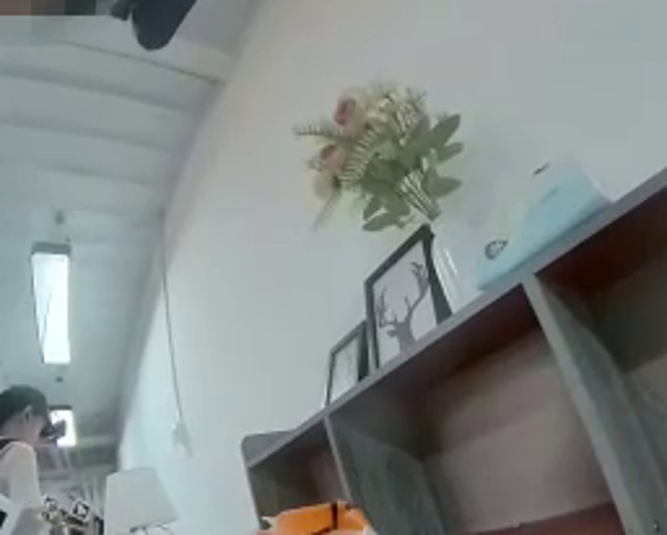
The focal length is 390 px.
whats closer to the camera the spot at pixel (445, 105) or the spot at pixel (266, 89) The spot at pixel (445, 105).
From where the camera stands, is the spot at pixel (336, 518) or the spot at pixel (499, 414) closer? The spot at pixel (336, 518).
How far back from the lens is the spot at pixel (382, 354)? 21.5 inches.
What depth would a depth sensor at the camera report for the spot at pixel (468, 520)? 16.2 inches.
distance camera the spot at pixel (437, 533) 17.0 inches.
how far away is the spot at pixel (437, 533) from the spot at pixel (499, 414) 7.7 inches.
In three-dimensional space, how far apart are the spot at pixel (266, 89) and the spot at pixel (468, 520)? 50.3 inches.
